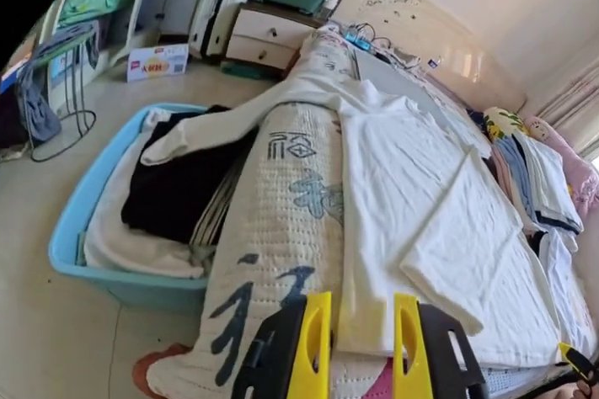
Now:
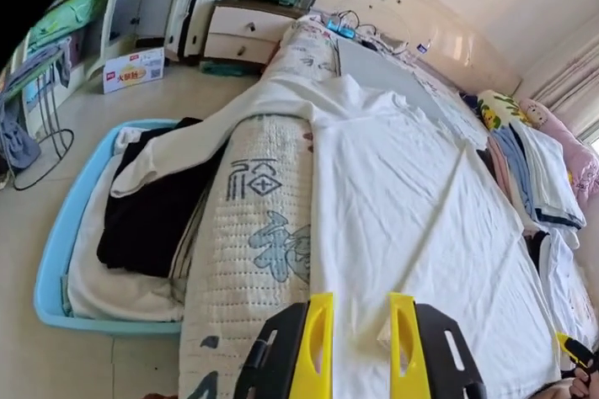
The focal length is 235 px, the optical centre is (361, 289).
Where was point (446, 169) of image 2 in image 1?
[452, 165]
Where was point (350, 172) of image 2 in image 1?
[372, 151]
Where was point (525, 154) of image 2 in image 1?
[526, 161]
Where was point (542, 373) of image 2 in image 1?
[545, 350]
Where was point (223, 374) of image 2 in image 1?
[260, 283]
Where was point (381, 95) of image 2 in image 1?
[396, 99]
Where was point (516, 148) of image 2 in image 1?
[517, 156]
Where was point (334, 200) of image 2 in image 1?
[360, 168]
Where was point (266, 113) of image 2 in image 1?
[299, 100]
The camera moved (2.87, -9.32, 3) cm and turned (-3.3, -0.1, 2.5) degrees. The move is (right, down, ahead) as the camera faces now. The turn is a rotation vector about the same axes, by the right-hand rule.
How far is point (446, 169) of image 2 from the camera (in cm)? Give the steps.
In image 1: (452, 165)
Lens distortion: too large to triangulate
Estimated depth ~ 57.2 cm
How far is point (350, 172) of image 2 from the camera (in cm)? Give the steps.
In image 1: (372, 151)
Lens distortion: too large to triangulate
Estimated depth ~ 35.8 cm
